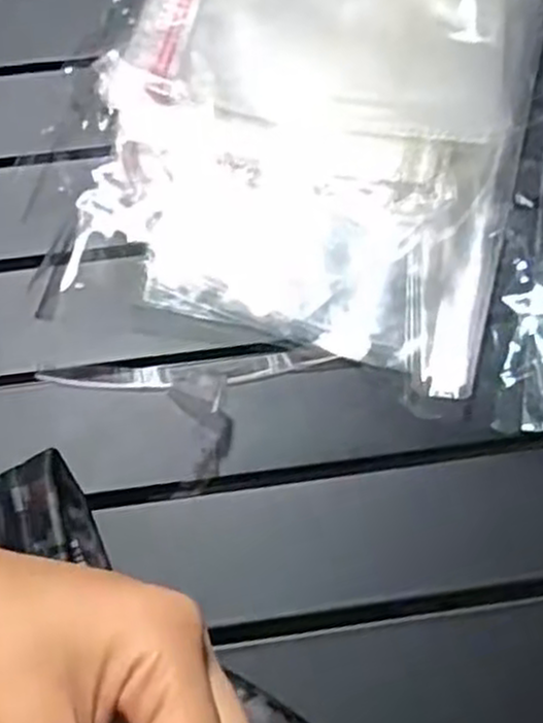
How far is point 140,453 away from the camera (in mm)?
325

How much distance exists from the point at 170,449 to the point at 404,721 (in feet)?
0.44

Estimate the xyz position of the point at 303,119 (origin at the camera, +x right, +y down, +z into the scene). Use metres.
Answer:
(0.015, -0.116, 0.387)

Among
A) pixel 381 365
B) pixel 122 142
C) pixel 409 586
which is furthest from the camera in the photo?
pixel 122 142

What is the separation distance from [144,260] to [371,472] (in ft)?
0.45

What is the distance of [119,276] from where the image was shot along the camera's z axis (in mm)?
360

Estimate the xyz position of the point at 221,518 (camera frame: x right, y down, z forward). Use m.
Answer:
(-0.021, 0.063, 0.320)

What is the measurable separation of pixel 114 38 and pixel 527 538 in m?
0.31

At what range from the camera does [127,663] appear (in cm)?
17.5

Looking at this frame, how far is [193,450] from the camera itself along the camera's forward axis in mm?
326

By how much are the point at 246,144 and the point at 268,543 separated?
18.9 centimetres

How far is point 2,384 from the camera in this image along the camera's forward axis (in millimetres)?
342

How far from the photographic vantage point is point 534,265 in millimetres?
371

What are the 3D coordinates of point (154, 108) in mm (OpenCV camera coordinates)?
(-57, -122, 385)

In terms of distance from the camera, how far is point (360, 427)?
13.31 inches

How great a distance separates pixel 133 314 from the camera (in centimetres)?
35.1

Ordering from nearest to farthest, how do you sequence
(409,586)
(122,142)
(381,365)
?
(409,586) < (381,365) < (122,142)

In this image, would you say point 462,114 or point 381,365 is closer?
point 381,365

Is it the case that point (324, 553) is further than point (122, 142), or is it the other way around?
point (122, 142)

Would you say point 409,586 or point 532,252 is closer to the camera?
point 409,586

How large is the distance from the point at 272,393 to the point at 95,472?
8.1 centimetres

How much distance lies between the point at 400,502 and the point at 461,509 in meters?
0.03

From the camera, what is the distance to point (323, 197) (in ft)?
1.25
